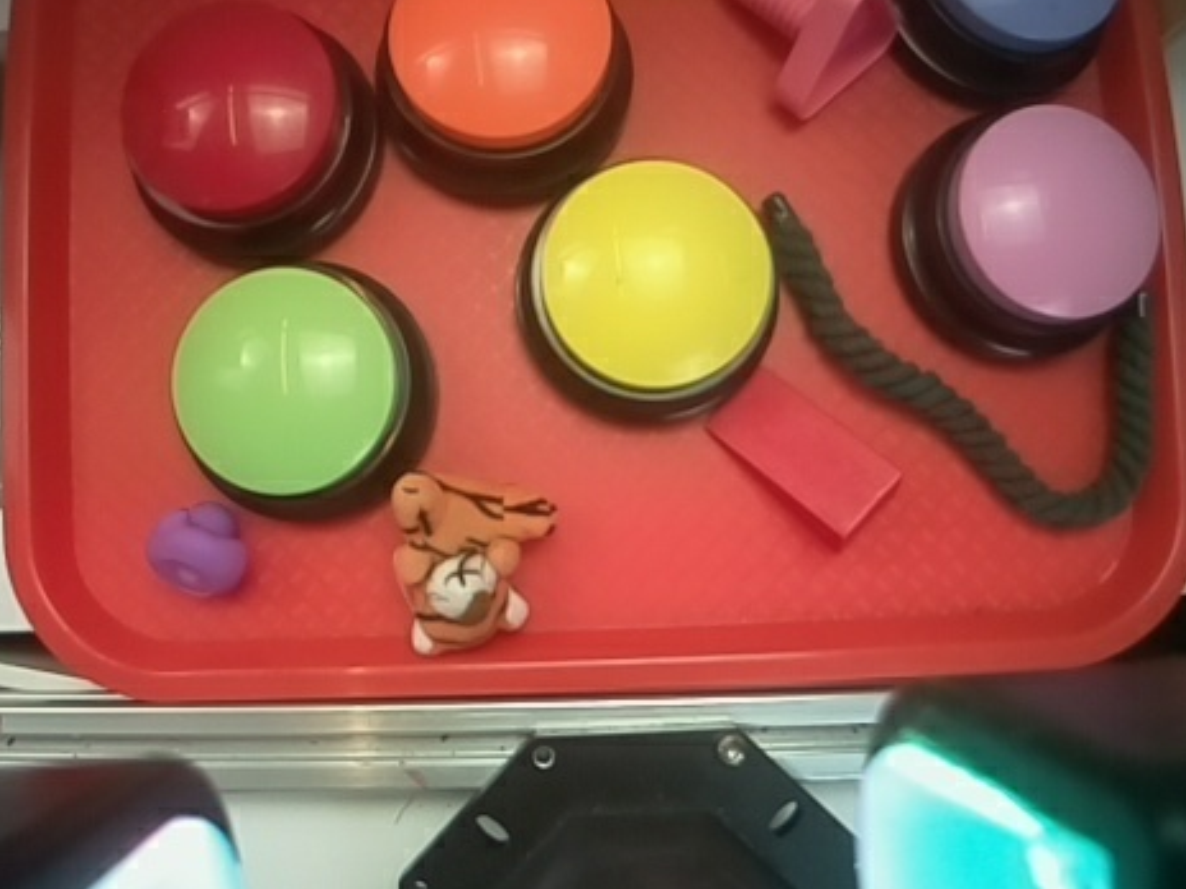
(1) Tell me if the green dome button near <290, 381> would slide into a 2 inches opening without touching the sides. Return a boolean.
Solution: false
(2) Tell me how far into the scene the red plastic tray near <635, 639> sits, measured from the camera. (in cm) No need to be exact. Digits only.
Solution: 28
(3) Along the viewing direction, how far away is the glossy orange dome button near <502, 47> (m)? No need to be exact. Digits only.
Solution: 0.26
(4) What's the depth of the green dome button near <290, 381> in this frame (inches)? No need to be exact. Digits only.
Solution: 10
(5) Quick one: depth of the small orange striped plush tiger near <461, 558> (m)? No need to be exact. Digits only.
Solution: 0.26
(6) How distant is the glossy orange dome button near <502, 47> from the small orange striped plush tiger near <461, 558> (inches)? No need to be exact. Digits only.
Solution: 6
